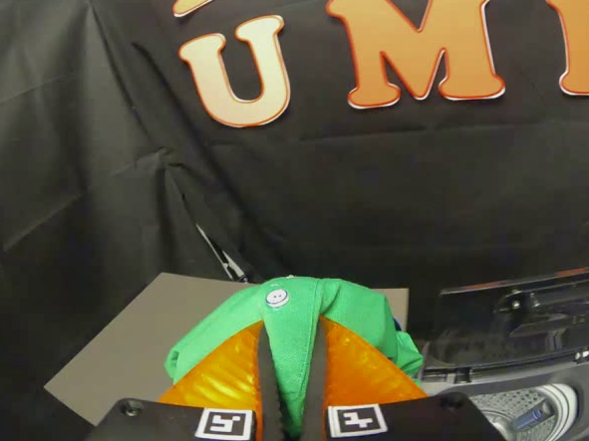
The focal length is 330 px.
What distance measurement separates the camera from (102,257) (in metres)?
0.905

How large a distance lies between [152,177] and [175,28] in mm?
579

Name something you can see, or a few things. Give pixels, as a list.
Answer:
- white button [277,298]
- washing machine [547,407]
- grey table [124,347]

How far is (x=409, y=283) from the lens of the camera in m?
1.071

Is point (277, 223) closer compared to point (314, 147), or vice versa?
point (314, 147)

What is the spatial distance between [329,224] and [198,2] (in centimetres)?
89.9

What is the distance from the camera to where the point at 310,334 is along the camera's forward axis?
0.127 meters

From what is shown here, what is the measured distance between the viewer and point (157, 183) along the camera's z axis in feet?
3.458

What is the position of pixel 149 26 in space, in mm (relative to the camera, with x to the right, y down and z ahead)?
(-481, -722, 816)

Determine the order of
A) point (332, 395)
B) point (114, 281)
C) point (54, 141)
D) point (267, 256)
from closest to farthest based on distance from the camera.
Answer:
point (332, 395) → point (54, 141) → point (114, 281) → point (267, 256)

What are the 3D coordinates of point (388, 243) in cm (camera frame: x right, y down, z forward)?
(29.4, 8.6, 100.1)

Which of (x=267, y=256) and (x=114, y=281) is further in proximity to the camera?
(x=267, y=256)

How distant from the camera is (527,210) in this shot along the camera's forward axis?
0.744m

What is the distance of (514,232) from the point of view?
797 mm

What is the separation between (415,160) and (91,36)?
1.188m

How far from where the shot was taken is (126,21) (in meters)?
0.831

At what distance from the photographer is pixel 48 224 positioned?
30.05 inches

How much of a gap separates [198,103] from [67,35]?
0.601 meters
